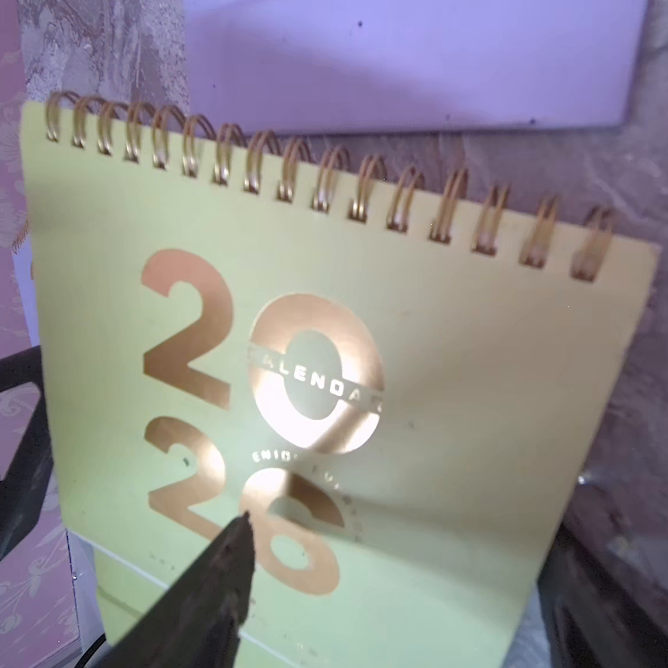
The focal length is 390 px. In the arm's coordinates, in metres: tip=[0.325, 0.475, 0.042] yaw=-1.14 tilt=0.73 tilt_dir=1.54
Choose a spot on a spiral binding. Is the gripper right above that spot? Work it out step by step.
Spiral binding: at (587, 256)
Going straight down, the gripper lands at: (388, 538)
Gap right in the picture ≈ 0.038 m
Gap up in the picture ≈ 0.063 m
Picture right, in the arm's axes = (cos(yaw), sin(yaw)) = (cos(-1.14), sin(-1.14)) = (0.418, -0.909)
Picture up, in the arm's axes = (-sin(yaw), cos(yaw)) = (0.909, 0.418)
Move = gap right × picture right + gap up × picture up = 0.038 × (0.418, -0.909) + 0.063 × (0.909, 0.418) = (0.073, -0.008) m
Goal = tip + move = (0.325, 0.475) + (0.073, -0.008) = (0.398, 0.467) m
Length of the move = √(0.073² + (-0.008)²) = 0.073 m
Lined up (within 0.02 m)? 0.073 ≥ 0.02, so no
